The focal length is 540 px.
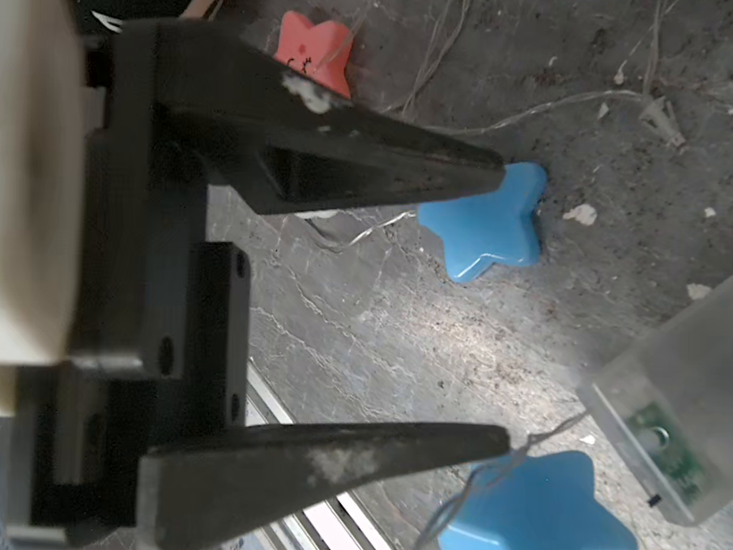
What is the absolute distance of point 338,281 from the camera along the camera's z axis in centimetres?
31.2

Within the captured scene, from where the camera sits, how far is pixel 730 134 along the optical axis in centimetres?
20.1

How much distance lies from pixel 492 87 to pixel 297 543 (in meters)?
0.28

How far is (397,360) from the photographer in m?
0.29

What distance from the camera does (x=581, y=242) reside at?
232 millimetres

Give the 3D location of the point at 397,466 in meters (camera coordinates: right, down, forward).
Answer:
(0.007, 0.041, 0.122)

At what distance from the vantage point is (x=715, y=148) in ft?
0.67

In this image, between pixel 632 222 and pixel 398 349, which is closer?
pixel 632 222

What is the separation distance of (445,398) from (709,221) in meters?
0.14

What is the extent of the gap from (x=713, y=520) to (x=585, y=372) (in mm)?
71

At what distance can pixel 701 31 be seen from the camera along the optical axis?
0.673 feet

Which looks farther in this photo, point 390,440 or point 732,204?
point 732,204

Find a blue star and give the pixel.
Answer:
[544, 531]

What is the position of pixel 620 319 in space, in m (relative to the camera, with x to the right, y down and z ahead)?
(0.105, 0.018, 0.224)

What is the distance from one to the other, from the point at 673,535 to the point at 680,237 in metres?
0.11

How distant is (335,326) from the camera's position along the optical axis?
0.32 meters

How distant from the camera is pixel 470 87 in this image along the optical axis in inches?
10.23

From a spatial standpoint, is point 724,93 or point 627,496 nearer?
point 724,93
